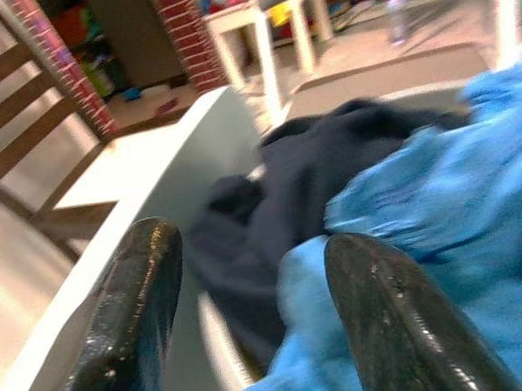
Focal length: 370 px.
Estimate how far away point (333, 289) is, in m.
0.102
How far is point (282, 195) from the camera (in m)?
0.169
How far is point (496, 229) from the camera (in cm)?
11.7
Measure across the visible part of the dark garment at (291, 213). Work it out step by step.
Real span ≈ 14.2 cm
Edge pixels: (217, 306), (381, 103)
Span in the image = √((381 − 217)² + (306 − 103)²) = 261 px
